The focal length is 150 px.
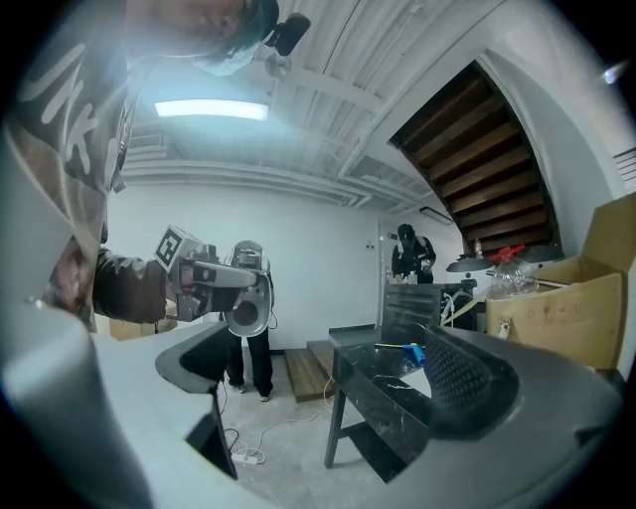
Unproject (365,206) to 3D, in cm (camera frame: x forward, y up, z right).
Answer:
(283.6, 92.2, 91.1)

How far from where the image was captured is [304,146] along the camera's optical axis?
1.805 m

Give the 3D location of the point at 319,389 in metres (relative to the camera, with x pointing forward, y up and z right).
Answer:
(1.107, -1.267, 0.002)

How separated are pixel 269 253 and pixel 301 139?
5.314ft

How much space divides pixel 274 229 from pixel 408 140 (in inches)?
82.99

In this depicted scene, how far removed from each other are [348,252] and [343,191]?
1017 millimetres

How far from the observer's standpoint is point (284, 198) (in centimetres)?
231.6

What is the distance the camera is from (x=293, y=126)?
1.333m

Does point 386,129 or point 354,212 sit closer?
point 386,129

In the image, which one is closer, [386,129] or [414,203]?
[386,129]

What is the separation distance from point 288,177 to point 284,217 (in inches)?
23.87

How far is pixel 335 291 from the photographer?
2.342m

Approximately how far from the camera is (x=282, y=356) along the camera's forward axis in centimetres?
179.7

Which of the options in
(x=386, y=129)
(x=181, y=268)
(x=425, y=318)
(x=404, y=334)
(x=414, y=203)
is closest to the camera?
(x=181, y=268)

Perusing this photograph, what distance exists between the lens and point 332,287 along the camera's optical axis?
233.5 centimetres

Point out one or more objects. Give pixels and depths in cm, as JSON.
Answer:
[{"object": "squeegee", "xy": [417, 355], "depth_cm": 43.3}]

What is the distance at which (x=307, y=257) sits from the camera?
2.284 m

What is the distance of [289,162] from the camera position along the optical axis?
2.102 metres
